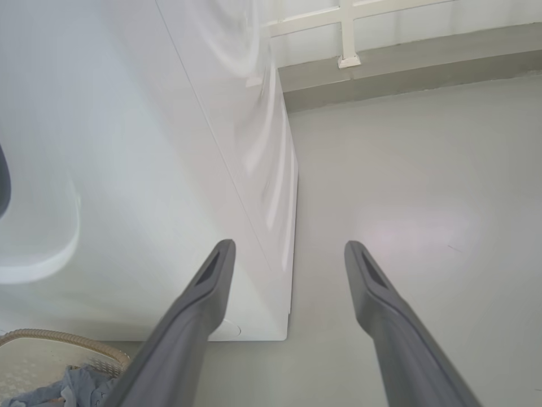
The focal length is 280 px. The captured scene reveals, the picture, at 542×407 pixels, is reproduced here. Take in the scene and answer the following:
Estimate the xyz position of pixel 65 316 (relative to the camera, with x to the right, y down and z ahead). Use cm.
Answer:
(-29.1, 16.0, 39.1)

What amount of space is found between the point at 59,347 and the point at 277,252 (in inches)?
12.70

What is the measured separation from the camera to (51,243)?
0.917 ft

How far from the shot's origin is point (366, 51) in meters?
0.961

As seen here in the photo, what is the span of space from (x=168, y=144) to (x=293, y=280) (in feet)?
1.253

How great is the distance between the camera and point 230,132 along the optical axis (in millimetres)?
256

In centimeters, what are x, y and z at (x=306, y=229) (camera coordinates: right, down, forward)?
(7.3, 5.4, 56.5)

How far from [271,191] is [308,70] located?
69.7 cm

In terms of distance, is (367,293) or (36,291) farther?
(36,291)

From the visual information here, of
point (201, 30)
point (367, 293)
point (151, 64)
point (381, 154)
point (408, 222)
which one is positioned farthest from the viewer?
point (381, 154)

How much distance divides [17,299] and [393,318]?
475 mm

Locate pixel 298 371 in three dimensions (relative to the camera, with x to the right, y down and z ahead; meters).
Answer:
(0.039, 0.237, 0.387)

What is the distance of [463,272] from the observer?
1.384 ft

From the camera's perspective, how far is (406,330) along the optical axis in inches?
2.60

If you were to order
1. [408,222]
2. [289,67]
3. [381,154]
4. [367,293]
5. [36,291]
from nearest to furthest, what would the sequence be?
[367,293]
[36,291]
[408,222]
[381,154]
[289,67]

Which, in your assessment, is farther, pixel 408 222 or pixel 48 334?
pixel 408 222

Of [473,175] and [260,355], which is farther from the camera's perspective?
[473,175]

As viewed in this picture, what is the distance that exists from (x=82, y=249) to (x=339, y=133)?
2.243 ft

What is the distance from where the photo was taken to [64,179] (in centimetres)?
20.9

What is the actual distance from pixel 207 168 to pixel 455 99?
2.764 feet

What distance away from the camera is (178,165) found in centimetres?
17.3

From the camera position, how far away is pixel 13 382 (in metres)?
0.384

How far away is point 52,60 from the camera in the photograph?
12.9 cm
